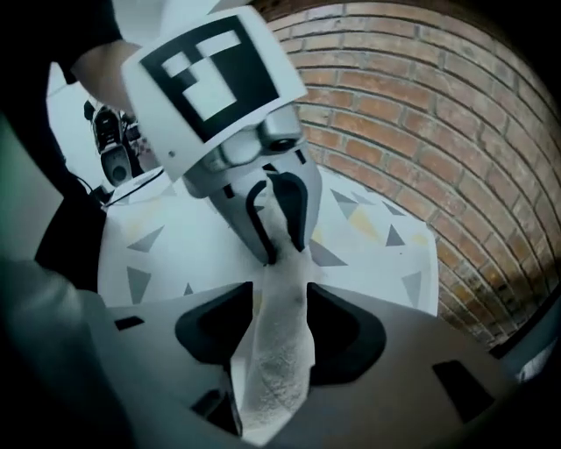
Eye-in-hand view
(1) Estimate the true distance between pixel (x=239, y=219) and pixel (x=294, y=191). (in cm) Roughly is fine. Say it as you would aloud.
Solution: six centimetres
(2) Could you estimate how far pixel (x=170, y=209) is from the camera, in cm? Roughly is fine. Say it as you would aloud.
Solution: twenty-two centimetres
(3) Does the camera see pixel (x=355, y=128) at a greater distance than pixel (x=294, y=191)?
Solution: yes
